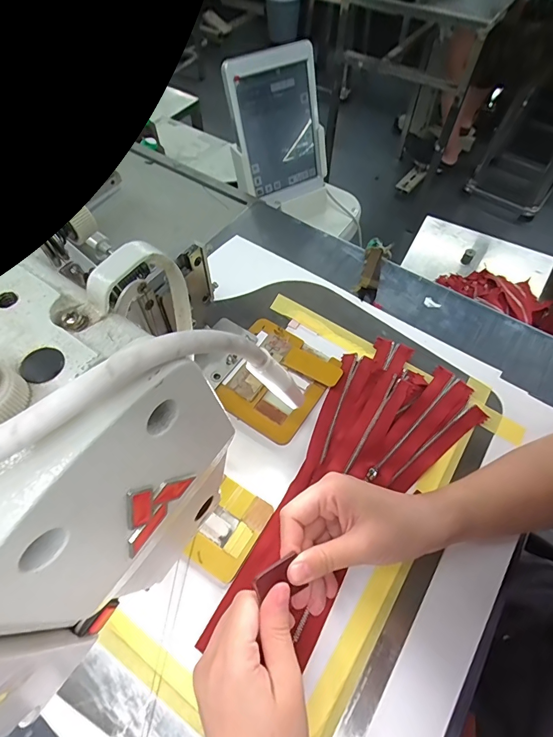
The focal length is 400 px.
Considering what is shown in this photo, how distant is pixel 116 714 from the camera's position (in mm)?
279

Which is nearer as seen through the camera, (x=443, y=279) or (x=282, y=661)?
(x=282, y=661)

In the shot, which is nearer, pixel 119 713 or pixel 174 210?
pixel 119 713

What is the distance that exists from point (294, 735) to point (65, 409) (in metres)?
0.233

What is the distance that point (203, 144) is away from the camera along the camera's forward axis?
884mm

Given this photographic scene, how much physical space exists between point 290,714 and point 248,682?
3.2cm

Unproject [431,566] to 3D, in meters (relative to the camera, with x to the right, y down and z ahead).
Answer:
(0.126, 0.161, 0.322)

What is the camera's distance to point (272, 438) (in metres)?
0.381

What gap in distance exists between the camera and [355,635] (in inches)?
12.14

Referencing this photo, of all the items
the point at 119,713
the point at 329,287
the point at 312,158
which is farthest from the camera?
the point at 312,158

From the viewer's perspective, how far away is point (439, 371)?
16.74 inches

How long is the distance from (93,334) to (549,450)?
349mm

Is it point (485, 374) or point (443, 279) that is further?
point (443, 279)

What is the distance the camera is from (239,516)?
344 millimetres

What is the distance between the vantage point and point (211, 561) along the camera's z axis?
0.325m

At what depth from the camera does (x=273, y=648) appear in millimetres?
236

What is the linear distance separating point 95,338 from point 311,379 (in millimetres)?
296

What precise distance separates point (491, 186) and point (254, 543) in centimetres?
250.5

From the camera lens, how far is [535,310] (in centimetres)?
76.9

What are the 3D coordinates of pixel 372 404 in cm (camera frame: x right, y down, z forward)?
(9.5, 3.5, 39.0)

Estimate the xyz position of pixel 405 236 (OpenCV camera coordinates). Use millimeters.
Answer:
(712, -726, 2175)

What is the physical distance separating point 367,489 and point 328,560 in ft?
0.183

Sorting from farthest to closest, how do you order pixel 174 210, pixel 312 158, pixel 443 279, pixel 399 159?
pixel 399 159
pixel 443 279
pixel 312 158
pixel 174 210
